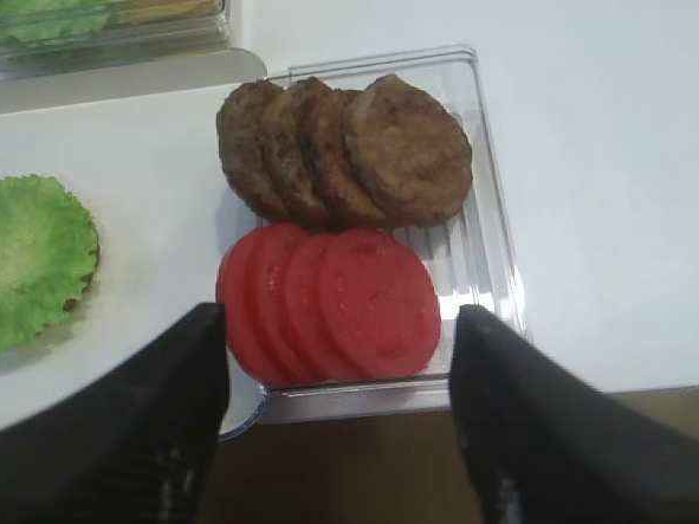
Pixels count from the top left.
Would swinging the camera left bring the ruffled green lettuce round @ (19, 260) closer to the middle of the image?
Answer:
Yes.
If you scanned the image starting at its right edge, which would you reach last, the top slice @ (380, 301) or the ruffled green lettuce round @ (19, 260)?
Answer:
The ruffled green lettuce round.
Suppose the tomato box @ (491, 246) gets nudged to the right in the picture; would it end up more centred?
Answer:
No.
